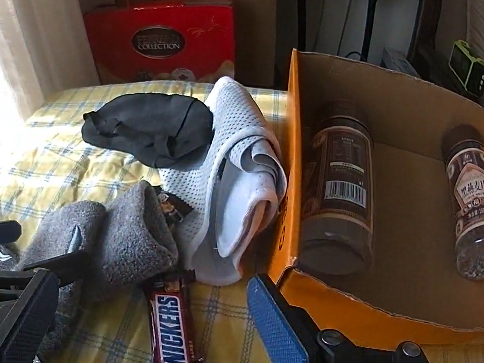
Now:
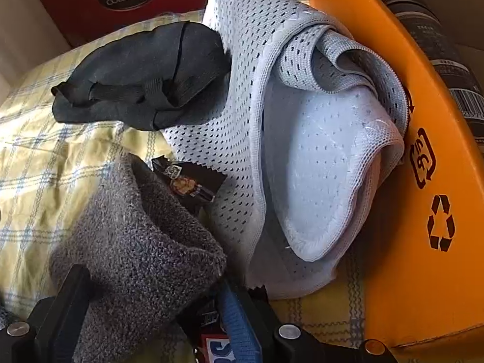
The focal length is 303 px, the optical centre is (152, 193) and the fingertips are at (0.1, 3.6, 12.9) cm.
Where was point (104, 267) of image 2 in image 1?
[110, 241]
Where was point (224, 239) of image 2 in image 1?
[181, 241]
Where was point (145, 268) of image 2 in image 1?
[133, 248]
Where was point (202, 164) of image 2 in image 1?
[179, 196]
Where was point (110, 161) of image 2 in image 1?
[119, 180]
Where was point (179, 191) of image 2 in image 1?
[164, 210]
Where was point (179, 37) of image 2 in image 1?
[187, 109]
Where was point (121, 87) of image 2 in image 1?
[138, 131]
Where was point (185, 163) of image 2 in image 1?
[169, 193]
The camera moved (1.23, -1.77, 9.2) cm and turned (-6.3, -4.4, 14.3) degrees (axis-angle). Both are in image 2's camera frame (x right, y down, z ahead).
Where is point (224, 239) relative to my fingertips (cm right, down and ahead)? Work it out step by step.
Same point in image 1: (181, 241)
Lens distortion: small
Without the rotation = (181, 241) rotated by (6.3, 4.4, -14.3) degrees = (211, 196)
Parallax in y = 196 − 239 = -43 px
Pixels from centre = 196 − 193 = 3 px
Depth = (focal length × move down − pixels from centre × move ahead) ÷ parallax = (303 × (-1.77) − 3 × 9.2) ÷ (-43) = (-536.31 − 27.6) ÷ (-43) = -563.91 ÷ (-43) = 13.1 cm
Right of the camera = (x − centre x) × depth ÷ focal length = (224 − 152) × 13.1 ÷ 303 = 3.1 cm
Down from the camera = (y − centre y) × depth ÷ focal length = (239 − 193) × 13.1 ÷ 303 = 2.0 cm
Offset = (right, down, depth) − fingertips = (3.1, 2.0, 13.1) − (0.1, 3.6, 12.9) = (3.0, -1.6, 0.2) cm
Would the fingertips close on that exact spot? maybe
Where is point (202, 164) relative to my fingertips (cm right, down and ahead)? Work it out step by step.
Same point in image 1: (179, 196)
Lens distortion: small
Without the rotation = (179, 196) rotated by (6.3, 4.4, -14.3) degrees = (198, 153)
Parallax in y = 153 − 164 = -11 px
Pixels from centre = 153 − 193 = -40 px
Depth = (focal length × move down − pixels from centre × move ahead) ÷ parallax = (303 × (-1.77) − (-40) × 9.2) ÷ (-11) = (-536.31 − (-368)) ÷ (-11) = -168.31 ÷ (-11) = 15.3 cm
Right of the camera = (x − centre x) × depth ÷ focal length = (202 − 152) × 15.3 ÷ 303 = 2.5 cm
Down from the camera = (y − centre y) × depth ÷ focal length = (164 − 193) × 15.3 ÷ 303 = -1.5 cm
Offset = (right, down, depth) − fingertips = (2.5, -1.5, 15.3) − (0.1, 3.6, 12.9) = (2.4, -5.1, 2.4) cm
Would the fingertips close on that exact spot? no
